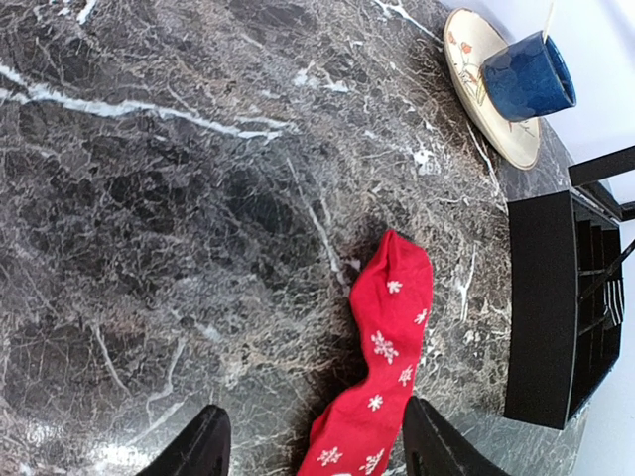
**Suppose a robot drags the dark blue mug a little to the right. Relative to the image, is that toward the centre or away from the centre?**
away from the centre

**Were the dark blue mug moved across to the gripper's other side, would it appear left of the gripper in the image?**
yes

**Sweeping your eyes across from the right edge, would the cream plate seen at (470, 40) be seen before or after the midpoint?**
before

